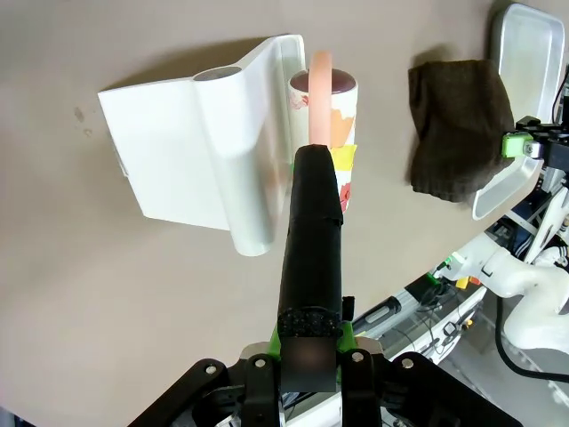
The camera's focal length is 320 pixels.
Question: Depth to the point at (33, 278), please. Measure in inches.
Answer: The depth is 8.4 in.

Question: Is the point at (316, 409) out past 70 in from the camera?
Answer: Nope

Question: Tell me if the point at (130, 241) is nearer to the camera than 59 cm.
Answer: Yep

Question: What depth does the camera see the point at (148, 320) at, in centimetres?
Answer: Depth: 30.1 cm.

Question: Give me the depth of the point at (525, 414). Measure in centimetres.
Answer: Maybe 200.0 cm.

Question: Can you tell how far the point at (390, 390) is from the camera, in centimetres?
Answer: 9.0 cm, roughly.

